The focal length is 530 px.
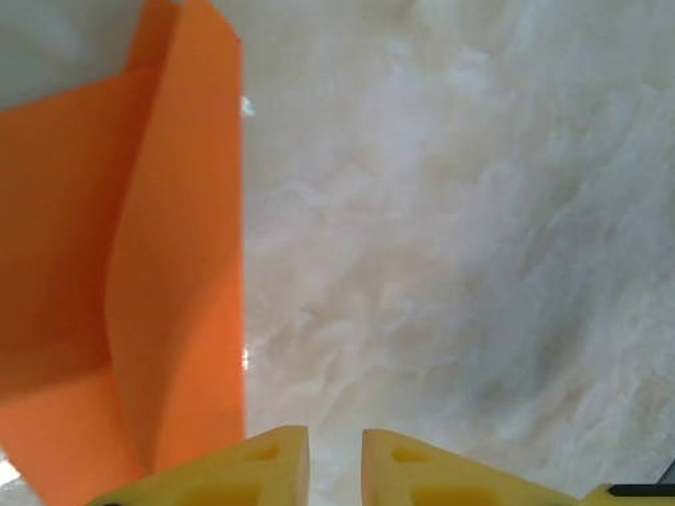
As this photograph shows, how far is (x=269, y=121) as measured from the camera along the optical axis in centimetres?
11.9

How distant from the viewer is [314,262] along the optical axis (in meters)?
0.137

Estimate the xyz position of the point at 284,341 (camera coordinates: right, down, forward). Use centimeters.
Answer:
(-1.4, 2.3, 13.7)

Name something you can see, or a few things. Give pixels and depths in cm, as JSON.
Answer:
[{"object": "paper", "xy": [116, 284], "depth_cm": 10.5}]

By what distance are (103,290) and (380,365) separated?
0.295 feet

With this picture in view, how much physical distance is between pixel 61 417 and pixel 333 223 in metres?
0.077

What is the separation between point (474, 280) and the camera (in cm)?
18.6

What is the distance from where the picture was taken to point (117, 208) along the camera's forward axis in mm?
102

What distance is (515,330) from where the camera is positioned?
214 mm

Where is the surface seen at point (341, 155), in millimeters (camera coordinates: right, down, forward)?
(1, -25, 135)

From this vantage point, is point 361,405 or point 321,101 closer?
point 321,101

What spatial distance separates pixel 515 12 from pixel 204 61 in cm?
10.9

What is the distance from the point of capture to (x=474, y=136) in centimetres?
16.7

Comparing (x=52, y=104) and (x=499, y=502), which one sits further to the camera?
(x=52, y=104)

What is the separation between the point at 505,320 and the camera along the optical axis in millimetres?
206

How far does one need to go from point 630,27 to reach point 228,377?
211mm

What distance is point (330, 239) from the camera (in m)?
0.139
